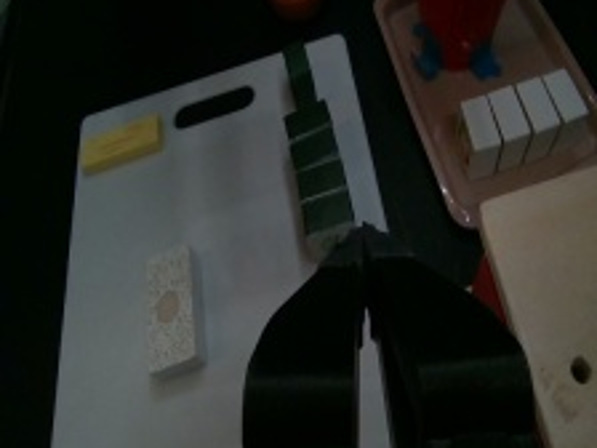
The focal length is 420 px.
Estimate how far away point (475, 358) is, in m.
0.074
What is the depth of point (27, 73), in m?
0.491
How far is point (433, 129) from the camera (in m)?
0.377
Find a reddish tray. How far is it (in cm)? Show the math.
Position in the image: (526, 44)
Edge pixels: (414, 117), (562, 43)
Size in the image = sqrt((562 - 414)^2 + (117 - 43)^2) = 165 px
Real size: about 14.9 cm
Distance = focal length * real size / size in the image = 420 * 14.9 / 165 = 37.9 cm
